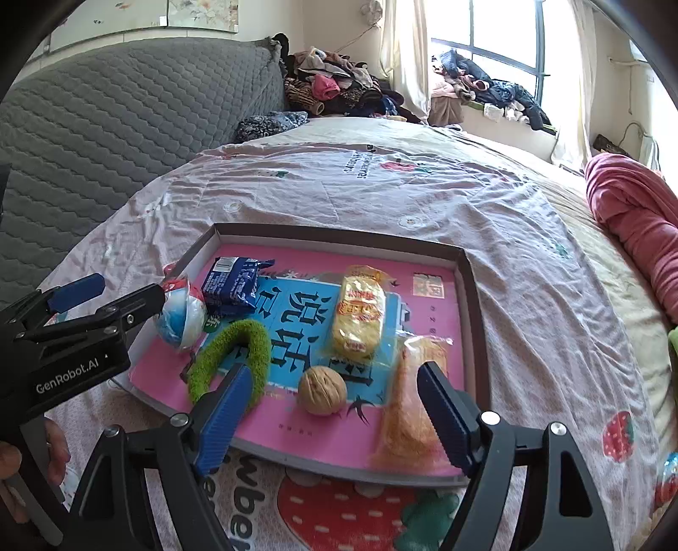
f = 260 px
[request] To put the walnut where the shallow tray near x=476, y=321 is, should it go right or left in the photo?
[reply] right
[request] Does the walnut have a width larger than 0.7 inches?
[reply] Yes.
